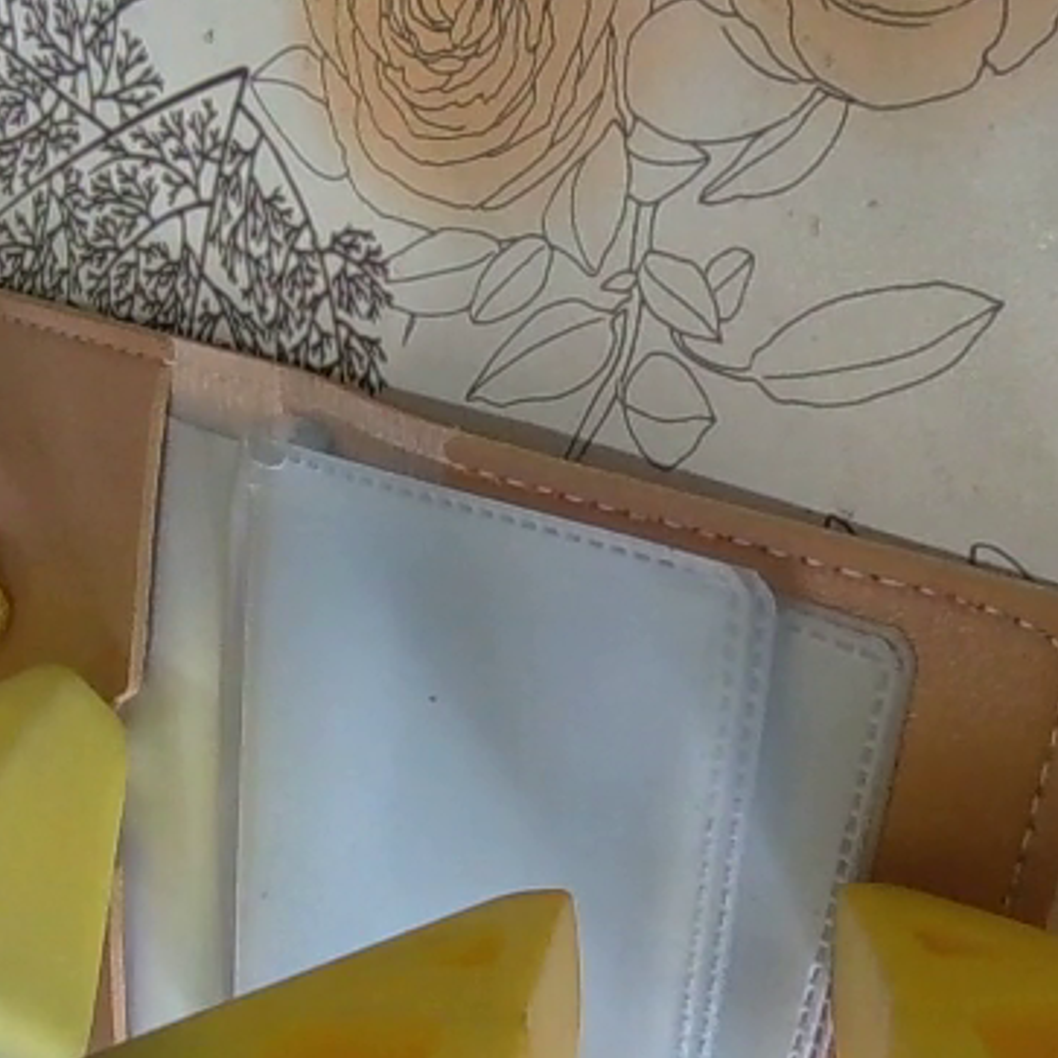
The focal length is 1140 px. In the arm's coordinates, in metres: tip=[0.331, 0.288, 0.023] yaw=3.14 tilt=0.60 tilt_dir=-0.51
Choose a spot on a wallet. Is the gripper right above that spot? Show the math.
Wallet: at (429, 663)
Going straight down, the gripper lands at: (746, 907)
Offset right in the image ≈ -0.033 m
Offset up in the image ≈ 0.018 m
Image right, in the arm's axes = (cos(yaw), sin(yaw)) = (cos(3.14), sin(3.14)) = (-1.000, 0.002)
Image up, in the arm's axes = (-sin(yaw), cos(yaw)) = (-0.002, -1.000)
Move = offset right * image right + offset up * image up = -0.033 * (-1.000, 0.002) + 0.018 * (-0.002, -1.000) = (0.033, -0.018) m
Target = tip + move = (0.331, 0.288) + (0.033, -0.018) = (0.364, 0.270) m
Distance to move = sqrt(0.033^2 + (-0.018)^2) = 0.038 m
Lined up (within 0.02 m)? 0.038 >= 0.02, so no
